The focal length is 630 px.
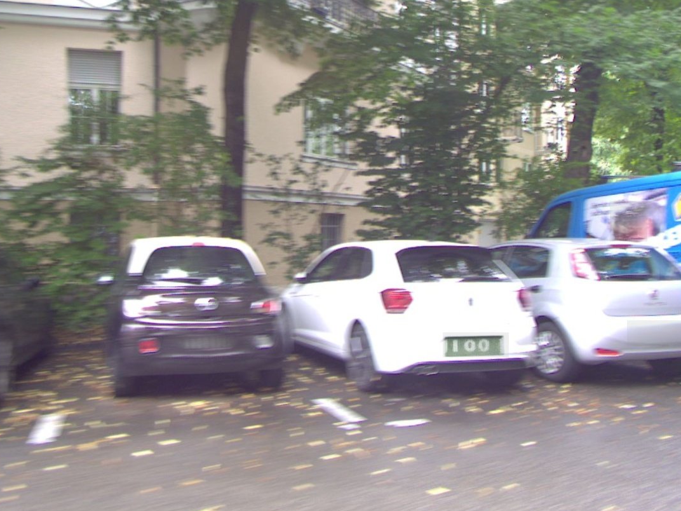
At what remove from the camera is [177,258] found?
5654mm

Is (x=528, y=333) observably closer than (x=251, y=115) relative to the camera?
Yes

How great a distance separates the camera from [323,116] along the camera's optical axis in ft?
34.0

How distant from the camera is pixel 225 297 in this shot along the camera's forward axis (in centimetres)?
569

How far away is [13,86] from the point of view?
13.8 metres

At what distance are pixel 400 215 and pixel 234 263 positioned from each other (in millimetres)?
5912

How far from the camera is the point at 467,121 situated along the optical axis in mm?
11288

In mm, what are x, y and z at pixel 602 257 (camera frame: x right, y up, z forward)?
(2627, -9, 6770)

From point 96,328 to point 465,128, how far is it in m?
7.80

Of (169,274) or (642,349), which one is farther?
(642,349)

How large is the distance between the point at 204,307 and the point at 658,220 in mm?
5903

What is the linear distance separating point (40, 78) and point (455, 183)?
393 inches

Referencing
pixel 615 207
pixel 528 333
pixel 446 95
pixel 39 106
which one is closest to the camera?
pixel 528 333

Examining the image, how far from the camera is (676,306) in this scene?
691 cm

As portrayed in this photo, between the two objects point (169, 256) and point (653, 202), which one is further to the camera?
point (653, 202)

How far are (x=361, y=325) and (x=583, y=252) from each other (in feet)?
8.47

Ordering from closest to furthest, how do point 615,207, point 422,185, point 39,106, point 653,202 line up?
point 653,202 → point 615,207 → point 422,185 → point 39,106

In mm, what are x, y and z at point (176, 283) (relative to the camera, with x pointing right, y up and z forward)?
(-1477, -241, 5508)

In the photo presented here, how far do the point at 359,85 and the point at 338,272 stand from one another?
20.7ft

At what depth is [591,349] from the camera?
659cm

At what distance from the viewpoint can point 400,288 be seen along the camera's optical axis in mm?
5886

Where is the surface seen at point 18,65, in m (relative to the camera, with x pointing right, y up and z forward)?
(-7.69, 4.34, 13.89)

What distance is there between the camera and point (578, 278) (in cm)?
667
